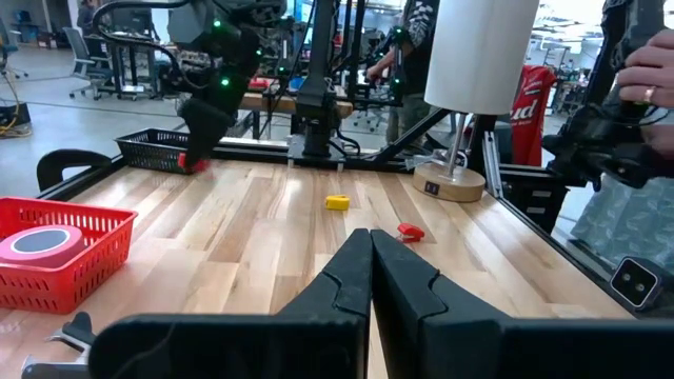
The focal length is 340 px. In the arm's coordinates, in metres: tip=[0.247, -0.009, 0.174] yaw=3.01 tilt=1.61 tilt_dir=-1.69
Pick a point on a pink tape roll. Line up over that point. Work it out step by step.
Pink tape roll: pixel (43, 246)
Spot straight below the gripper: below the picture
Gap right in the picture: about -0.276 m
Gap up in the picture: about 0.181 m
Picture right, in the arm's axes = (cos(yaw), sin(yaw)) = (cos(3.01), sin(3.01)) = (-0.991, 0.131)
Picture up, in the arm's axes = (-sin(yaw), cos(yaw)) = (-0.131, -0.991)
Move = gap right * picture right + gap up * picture up = -0.276 * (-0.991, 0.131) + 0.181 * (-0.131, -0.991) = (0.250, -0.216) m
New position = tip + move = (0.247, -0.009) + (0.250, -0.216) = (0.497, -0.225) m
Distance to move = sqrt(0.250^2 + (-0.216)^2) = 0.330 m
Already lined up (within 0.02 m)? 0.330 >= 0.02, so no
